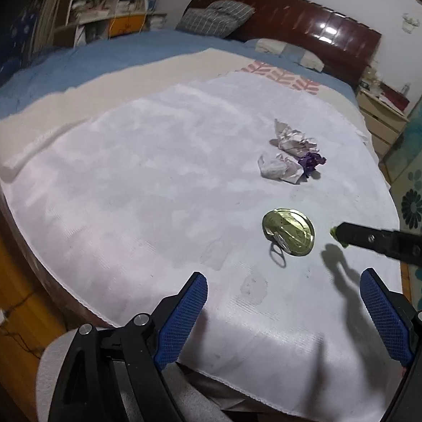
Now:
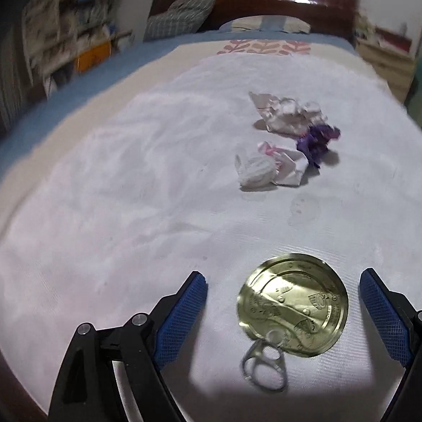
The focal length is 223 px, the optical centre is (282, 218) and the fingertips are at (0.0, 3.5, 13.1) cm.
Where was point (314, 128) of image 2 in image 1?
[310, 154]
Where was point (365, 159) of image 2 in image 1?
[336, 181]
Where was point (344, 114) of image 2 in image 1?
[330, 150]
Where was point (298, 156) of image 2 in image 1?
[299, 167]
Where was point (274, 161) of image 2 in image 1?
[286, 165]
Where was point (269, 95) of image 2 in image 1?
[286, 125]
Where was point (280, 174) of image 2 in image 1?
[286, 174]
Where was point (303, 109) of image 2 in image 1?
[306, 141]
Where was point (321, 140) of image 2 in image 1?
[313, 162]
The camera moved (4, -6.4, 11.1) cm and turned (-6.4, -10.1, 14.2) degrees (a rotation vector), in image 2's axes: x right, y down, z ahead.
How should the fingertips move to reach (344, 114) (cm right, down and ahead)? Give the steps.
Match in image 1: (330, 150)
Lens distortion: too large to triangulate
Estimated depth ~ 29.0 cm
Right of the camera ~ 9.0 cm
Down from the camera ~ -15.1 cm
From the fingertips = (right, down, depth) - fingertips = (9.0, -15.1, 29.0) - (0.0, 3.5, 13.1) = (9.0, -18.6, 15.9) cm
Between the fingers? no
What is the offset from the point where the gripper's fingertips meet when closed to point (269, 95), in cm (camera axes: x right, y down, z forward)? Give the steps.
Match in image 1: (286, 125)
Lens distortion: noticeable, but triangulation still works here
With the camera's turn undone = (286, 125) rotated by (6.4, 10.1, -14.2) degrees = (299, 90)
Shift in x = 299 - 269 = 30 px
Pixels from centre = 299 - 282 = 17 px
Depth = (focal length * move right - pixels from centre * move ahead) / shift = (223 * 4 - 17 * 11.1) / 30 = (892 - 188.7) / 30 = 703.3 / 30 = 23.4 cm
Right of the camera ~ -1.6 cm
Down from the camera ~ -14.4 cm
From the fingertips = (right, down, depth) - fingertips = (-1.6, -14.4, 23.4) - (0.0, 3.5, 13.1) = (-1.6, -17.9, 10.3) cm
Between the fingers? no
